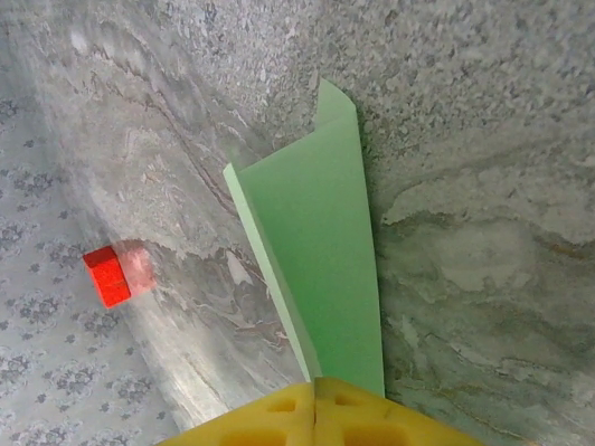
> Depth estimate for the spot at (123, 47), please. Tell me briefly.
Approximately 21.2 centimeters.
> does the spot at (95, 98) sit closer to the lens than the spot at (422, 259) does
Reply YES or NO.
NO
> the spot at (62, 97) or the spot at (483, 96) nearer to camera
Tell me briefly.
The spot at (483, 96).
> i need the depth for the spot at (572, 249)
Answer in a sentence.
Its depth is about 7.4 centimeters.
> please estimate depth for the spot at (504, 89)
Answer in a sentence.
It's 7.3 centimeters away.
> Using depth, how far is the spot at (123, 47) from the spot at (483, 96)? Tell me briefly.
Best guess: 18.9 centimeters.
